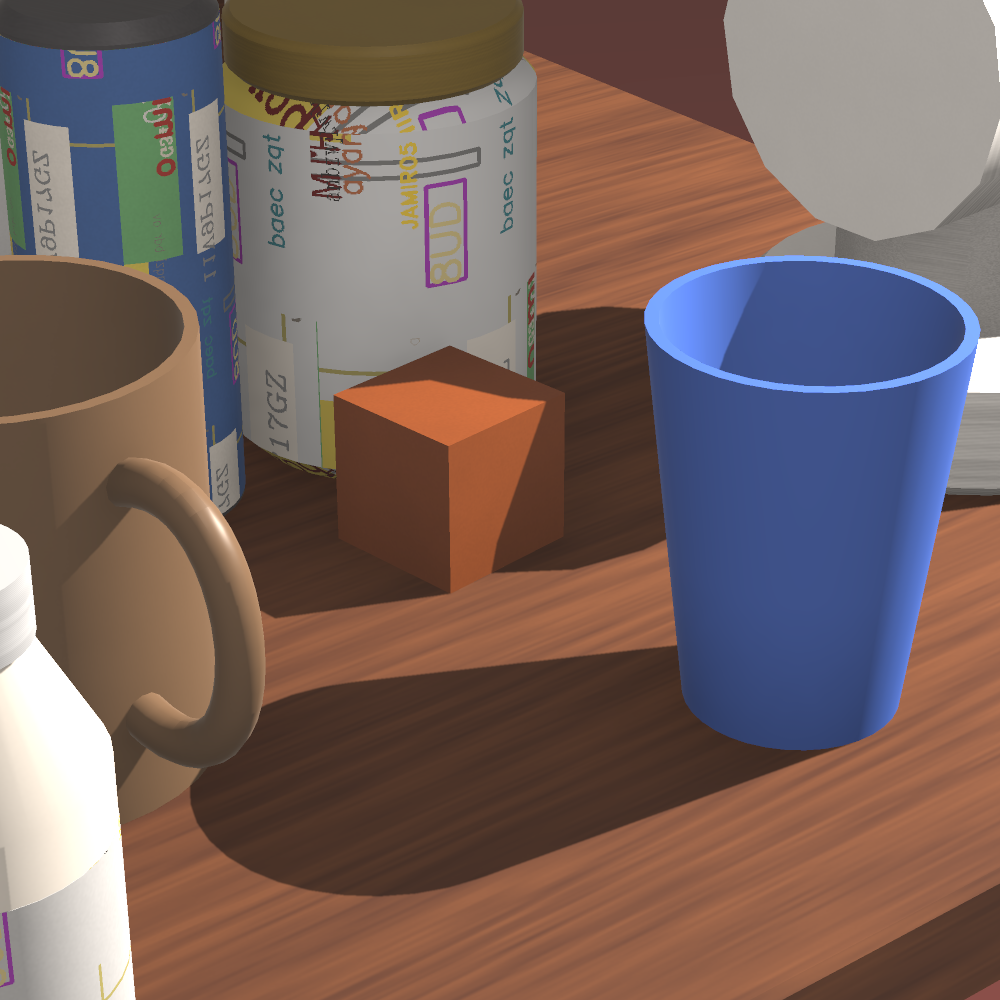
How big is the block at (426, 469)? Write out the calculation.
Real size ≈ 5.6 cm
Opposite edges: (336, 473), (563, 465)
Size in the image = √((563 - 336)² + (473 - 465)²) = 227 px
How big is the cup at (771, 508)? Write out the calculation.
Real size ≈ 10.7 cm
Opposite edges: (722, 733), (826, 257)
Size in the image = √((826 - 722)² + (733 - 257)²) = 487 px
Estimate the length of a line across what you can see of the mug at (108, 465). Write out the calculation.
Real size ≈ 11.8 cm
Opposite edges: (64, 256), (178, 794)
Size in the image = √((178 - 64)² + (794 - 256)²) = 550 px
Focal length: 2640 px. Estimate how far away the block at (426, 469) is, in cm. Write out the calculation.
Distance from the camera = focal length × real size / size in the image = 2640 × 5.6 / 227 = 65.1 cm
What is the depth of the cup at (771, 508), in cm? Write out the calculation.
Distance from the camera = focal length × real size / size in the image = 2640 × 10.7 / 487 = 58.0 cm
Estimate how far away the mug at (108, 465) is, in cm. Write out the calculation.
Distance from the camera = focal length × real size / size in the image = 2640 × 11.8 / 550 = 56.6 cm
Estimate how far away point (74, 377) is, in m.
0.580
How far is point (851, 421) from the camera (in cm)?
52.6
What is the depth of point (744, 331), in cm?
58.4
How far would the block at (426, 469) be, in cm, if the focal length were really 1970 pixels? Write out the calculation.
Distance from the camera = focal length × real size / size in the image = 1970 × 5.6 / 227 = 48.6 cm
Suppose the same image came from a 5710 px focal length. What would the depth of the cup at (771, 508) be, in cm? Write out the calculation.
Distance from the camera = focal length × real size / size in the image = 5710 × 10.7 / 487 = 125.5 cm
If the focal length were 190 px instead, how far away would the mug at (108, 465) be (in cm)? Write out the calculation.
Distance from the camera = focal length × real size / size in the image = 190 × 11.8 / 550 = 4.1 cm
